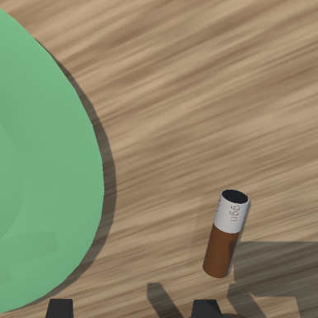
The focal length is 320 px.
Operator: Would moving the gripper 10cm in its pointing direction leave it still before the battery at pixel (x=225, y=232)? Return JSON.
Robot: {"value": false}
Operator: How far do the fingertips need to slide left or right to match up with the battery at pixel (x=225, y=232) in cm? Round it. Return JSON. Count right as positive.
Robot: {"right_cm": 7}
